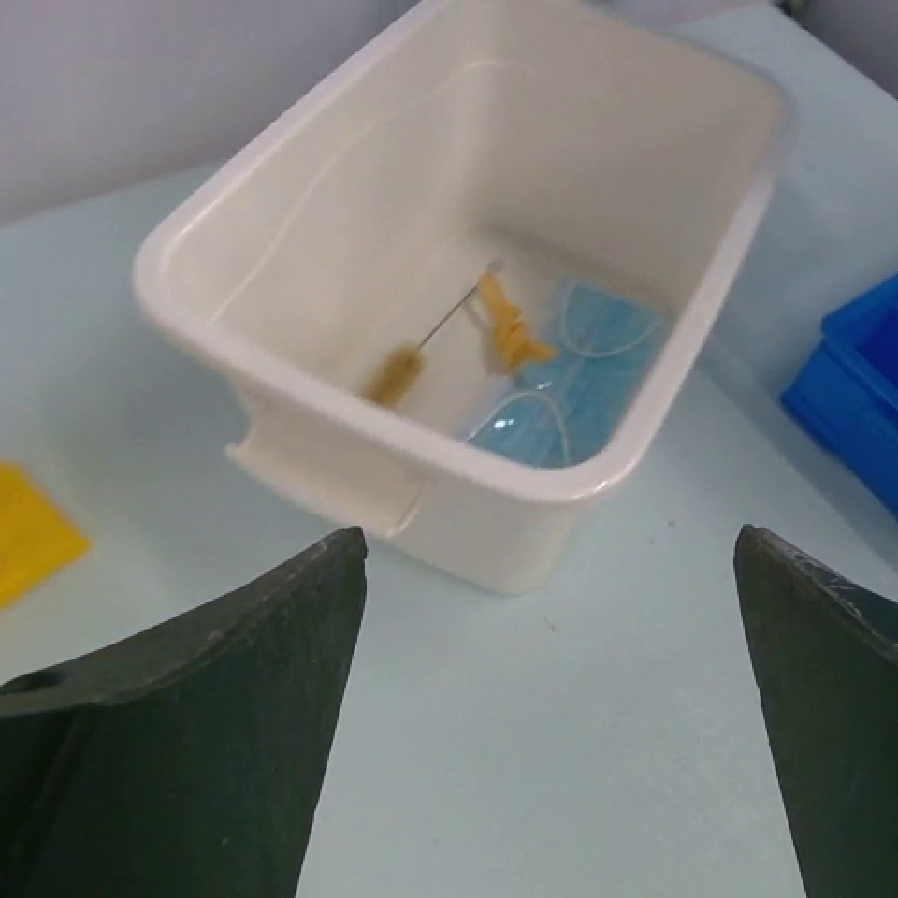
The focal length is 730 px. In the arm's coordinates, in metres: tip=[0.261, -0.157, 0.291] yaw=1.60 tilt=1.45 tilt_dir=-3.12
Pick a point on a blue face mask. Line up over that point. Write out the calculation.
Blue face mask: pixel (562, 410)
Spot straight below the gripper: (514, 775)
Error right in the image ≈ 0.027 m
Error up in the image ≈ 0.231 m
Image right, in the arm's axes = (cos(yaw), sin(yaw)) = (cos(1.60), sin(1.60)) = (-0.029, 1.000)
Image up, in the arm's axes = (-sin(yaw), cos(yaw)) = (-1.000, -0.029)
Move = error right * image right + error up * image up = 0.027 * (-0.029, 1.000) + 0.231 * (-1.000, -0.029) = (-0.232, 0.020) m
New position = tip + move = (0.261, -0.157) + (-0.232, 0.020) = (0.029, -0.137) m
Distance to move = sqrt((-0.232)^2 + 0.020^2) = 0.233 m
Already lined up (within 0.02 m)? 0.233 >= 0.02, so no
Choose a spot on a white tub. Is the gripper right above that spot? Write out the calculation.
White tub: pixel (554, 139)
Spot straight below the gripper: (514, 775)
Error right in the image ≈ 0.016 m
Error up in the image ≈ 0.405 m
Image right, in the arm's axes = (cos(yaw), sin(yaw)) = (cos(1.60), sin(1.60)) = (-0.029, 1.000)
Image up, in the arm's axes = (-sin(yaw), cos(yaw)) = (-1.000, -0.029)
Move = error right * image right + error up * image up = 0.016 * (-0.029, 1.000) + 0.405 * (-1.000, -0.029) = (-0.405, 0.004) m
New position = tip + move = (0.261, -0.157) + (-0.405, 0.004) = (-0.144, -0.153) m
Distance to move = sqrt((-0.405)^2 + 0.004^2) = 0.405 m
Lined up (within 0.02 m)? 0.405 >= 0.02, so no
